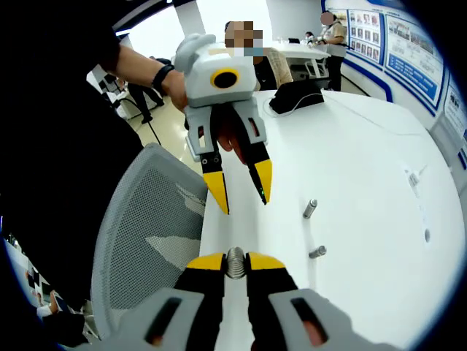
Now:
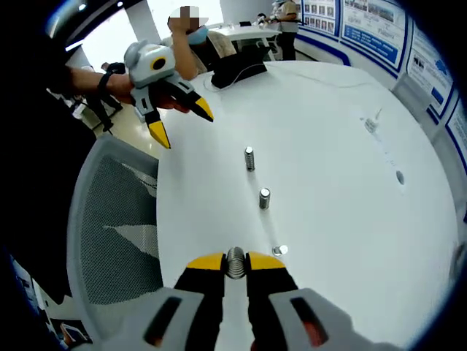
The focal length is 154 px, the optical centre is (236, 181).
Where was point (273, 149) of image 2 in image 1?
[328, 197]
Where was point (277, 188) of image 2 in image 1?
[326, 238]
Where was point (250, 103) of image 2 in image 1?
[309, 138]
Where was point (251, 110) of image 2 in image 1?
[309, 146]
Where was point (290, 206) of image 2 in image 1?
[333, 258]
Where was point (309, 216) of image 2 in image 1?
[346, 268]
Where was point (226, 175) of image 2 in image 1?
[280, 217]
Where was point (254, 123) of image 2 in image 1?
[312, 163]
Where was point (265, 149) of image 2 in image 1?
[320, 195]
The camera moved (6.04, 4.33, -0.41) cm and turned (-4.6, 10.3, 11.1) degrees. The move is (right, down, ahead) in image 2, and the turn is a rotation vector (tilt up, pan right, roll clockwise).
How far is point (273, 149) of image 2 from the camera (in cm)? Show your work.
Match in image 1: (328, 197)
Lens distortion: too large to triangulate
Estimated depth ≈ 31.0 cm
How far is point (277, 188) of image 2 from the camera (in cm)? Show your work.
Match in image 1: (326, 238)
Lens distortion: too large to triangulate
Estimated depth ≈ 27.0 cm
